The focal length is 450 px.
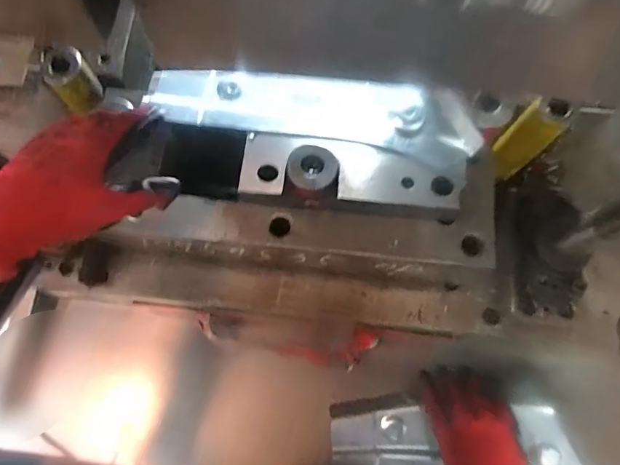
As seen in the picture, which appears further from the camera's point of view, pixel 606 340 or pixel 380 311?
pixel 606 340

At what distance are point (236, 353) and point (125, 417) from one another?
7.09 inches

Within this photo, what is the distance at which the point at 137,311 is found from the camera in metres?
0.660

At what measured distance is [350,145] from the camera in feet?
1.374

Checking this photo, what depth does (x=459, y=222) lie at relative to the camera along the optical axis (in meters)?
0.432

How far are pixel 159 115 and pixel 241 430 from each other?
1.705 feet

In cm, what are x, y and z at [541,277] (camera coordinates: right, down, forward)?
(23.0, 4.5, 45.8)

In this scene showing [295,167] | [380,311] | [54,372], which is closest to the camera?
[295,167]

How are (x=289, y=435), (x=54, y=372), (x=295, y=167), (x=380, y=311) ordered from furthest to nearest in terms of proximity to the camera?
(x=289, y=435), (x=54, y=372), (x=380, y=311), (x=295, y=167)

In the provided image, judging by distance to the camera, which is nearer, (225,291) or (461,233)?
(461,233)

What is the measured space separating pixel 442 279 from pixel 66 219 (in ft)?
1.306

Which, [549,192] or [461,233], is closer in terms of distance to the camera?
[461,233]

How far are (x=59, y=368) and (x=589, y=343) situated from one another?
0.751 meters

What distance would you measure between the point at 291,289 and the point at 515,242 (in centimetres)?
26.2

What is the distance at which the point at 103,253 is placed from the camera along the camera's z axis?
50.6 cm

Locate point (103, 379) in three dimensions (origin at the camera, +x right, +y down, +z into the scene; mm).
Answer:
(-301, 215, 638)

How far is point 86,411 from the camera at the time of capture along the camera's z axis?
2.053ft

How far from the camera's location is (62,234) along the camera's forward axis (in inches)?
11.96

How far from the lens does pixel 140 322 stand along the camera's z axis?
659 mm

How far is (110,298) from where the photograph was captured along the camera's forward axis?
65.3cm

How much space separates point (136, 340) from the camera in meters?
0.656

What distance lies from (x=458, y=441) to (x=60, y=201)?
470 millimetres

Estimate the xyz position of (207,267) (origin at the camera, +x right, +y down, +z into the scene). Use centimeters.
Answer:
(-11.7, 4.0, 50.2)
